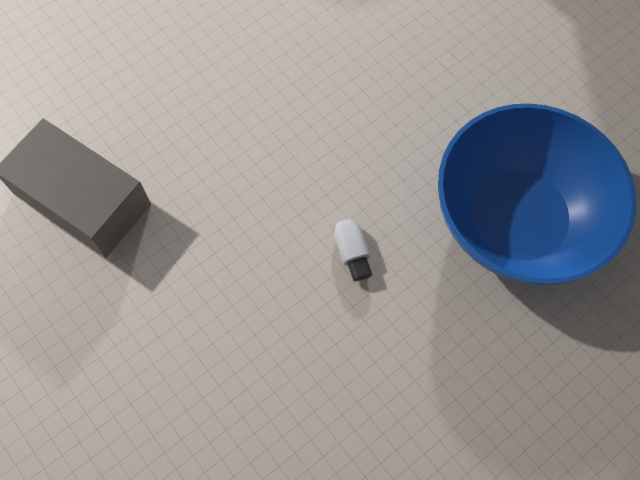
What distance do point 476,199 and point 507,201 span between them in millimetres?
20

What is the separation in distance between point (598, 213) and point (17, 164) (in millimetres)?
361

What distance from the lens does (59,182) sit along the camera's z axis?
43.8cm

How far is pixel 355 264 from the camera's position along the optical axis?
1.467ft

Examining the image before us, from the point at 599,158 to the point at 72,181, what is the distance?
12.83 inches

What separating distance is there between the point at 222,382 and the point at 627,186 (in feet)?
0.89

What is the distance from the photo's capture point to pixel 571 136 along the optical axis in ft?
1.51

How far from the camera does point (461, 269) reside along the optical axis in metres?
0.46

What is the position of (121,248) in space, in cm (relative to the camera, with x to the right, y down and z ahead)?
(-12.6, 0.5, 45.9)

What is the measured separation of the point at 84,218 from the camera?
1.410 ft

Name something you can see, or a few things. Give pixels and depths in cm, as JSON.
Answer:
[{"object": "bowl", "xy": [536, 194], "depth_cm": 47.4}, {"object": "plug", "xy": [353, 249], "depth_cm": 44.8}]

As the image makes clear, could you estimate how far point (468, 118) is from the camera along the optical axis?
498 millimetres

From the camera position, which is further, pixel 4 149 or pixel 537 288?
pixel 4 149

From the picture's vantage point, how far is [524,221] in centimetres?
46.6

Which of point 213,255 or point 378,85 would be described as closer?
point 213,255

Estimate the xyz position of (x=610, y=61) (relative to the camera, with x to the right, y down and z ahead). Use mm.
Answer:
(207, -127, 518)

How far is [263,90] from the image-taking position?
0.50 metres

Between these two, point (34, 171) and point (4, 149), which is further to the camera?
point (4, 149)
